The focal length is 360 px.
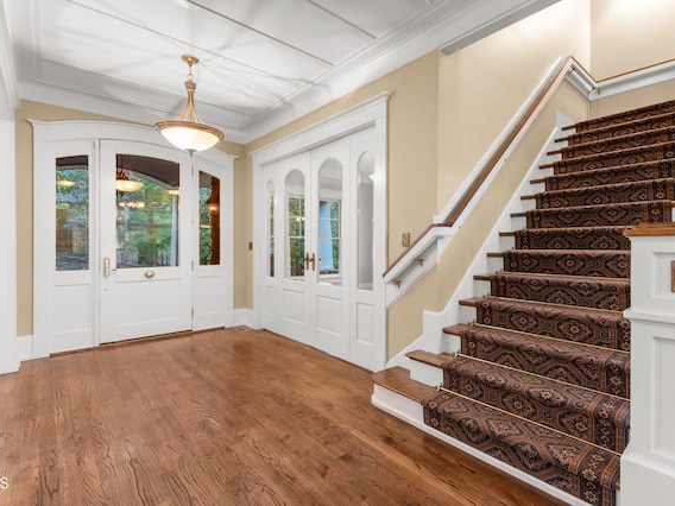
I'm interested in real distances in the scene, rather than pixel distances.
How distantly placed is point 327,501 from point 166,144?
4.46 m

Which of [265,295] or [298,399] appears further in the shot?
[265,295]

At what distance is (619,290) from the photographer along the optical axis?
7.09 feet

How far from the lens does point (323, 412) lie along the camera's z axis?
8.40ft

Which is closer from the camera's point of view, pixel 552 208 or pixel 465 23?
pixel 465 23

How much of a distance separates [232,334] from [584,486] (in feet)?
13.4

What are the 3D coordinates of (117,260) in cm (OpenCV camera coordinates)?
(-258, 9, 433)

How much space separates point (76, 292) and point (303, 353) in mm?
2615

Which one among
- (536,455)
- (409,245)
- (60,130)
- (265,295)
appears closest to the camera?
(536,455)

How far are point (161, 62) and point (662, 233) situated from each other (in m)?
3.87

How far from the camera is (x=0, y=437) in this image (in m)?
2.27

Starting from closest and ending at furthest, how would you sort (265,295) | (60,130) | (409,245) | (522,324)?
(522,324) → (409,245) → (60,130) → (265,295)

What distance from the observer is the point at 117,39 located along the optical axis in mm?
2987

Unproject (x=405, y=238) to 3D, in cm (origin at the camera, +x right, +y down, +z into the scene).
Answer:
(57, -12, 295)

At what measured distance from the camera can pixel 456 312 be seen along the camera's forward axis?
9.08 ft

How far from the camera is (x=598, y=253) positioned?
2.46m

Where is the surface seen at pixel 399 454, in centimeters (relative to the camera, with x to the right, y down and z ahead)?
(36, 115, 204)

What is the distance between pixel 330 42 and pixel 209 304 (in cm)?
364

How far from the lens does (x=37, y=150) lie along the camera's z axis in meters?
3.85

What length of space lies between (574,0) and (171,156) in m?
5.56

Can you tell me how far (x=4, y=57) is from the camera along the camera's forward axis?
9.47 ft

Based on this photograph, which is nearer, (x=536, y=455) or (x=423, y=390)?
(x=536, y=455)

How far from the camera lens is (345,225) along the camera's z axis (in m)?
3.72
